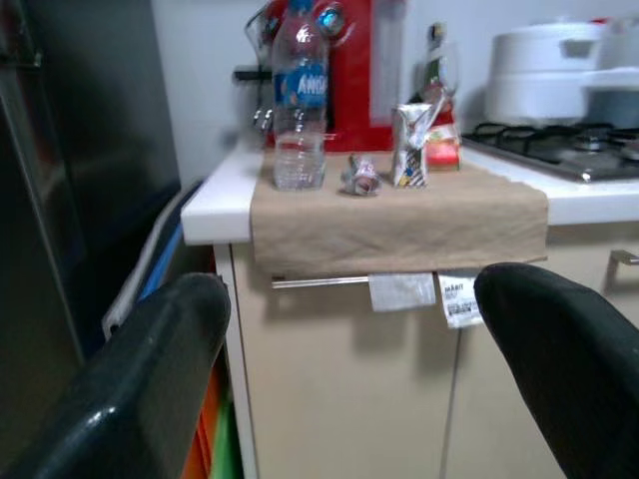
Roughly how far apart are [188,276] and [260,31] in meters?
0.746

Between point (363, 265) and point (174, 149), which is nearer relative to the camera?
point (363, 265)

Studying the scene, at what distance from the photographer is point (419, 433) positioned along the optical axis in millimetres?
593

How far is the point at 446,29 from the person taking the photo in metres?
0.885

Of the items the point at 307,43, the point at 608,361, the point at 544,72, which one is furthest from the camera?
the point at 544,72

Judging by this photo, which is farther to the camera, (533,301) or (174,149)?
(174,149)

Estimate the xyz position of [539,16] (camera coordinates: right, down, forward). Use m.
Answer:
(0.487, -0.503, 0.898)

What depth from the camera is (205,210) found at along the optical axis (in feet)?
1.424

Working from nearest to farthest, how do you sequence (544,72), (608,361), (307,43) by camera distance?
(608,361) → (307,43) → (544,72)

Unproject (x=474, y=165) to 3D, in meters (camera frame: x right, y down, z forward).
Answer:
(0.244, -0.122, 0.646)

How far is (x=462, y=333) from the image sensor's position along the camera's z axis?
1.733 ft

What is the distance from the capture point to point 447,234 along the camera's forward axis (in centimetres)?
44.6

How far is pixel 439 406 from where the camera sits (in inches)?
22.68

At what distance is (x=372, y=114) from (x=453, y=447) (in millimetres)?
562

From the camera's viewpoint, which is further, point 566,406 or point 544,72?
point 544,72

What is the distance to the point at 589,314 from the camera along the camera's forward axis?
0.224ft

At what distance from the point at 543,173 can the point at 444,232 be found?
9.42 inches

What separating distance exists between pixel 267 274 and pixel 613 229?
16.56 inches

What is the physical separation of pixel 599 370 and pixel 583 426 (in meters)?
0.011

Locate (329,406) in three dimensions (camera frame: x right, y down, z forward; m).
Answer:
(0.011, 0.225, 0.553)

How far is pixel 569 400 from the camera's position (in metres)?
0.069

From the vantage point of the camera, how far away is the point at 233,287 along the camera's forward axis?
0.471 metres

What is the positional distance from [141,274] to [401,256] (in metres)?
0.290
